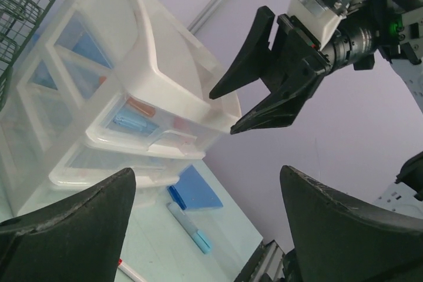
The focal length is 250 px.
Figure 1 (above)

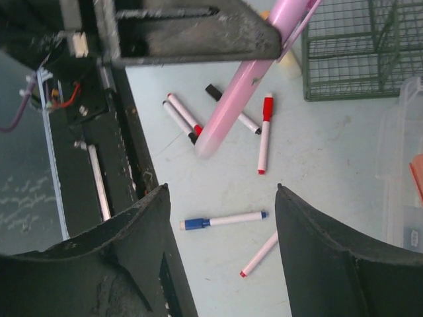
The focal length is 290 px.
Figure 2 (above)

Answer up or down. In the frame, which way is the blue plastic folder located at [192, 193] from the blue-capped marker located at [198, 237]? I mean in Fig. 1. up
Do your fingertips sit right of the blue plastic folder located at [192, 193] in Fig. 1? yes
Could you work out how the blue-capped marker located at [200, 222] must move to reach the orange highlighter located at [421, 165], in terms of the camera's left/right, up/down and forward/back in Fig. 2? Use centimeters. 20.5cm to the right; 7.6cm up; 11.6cm back
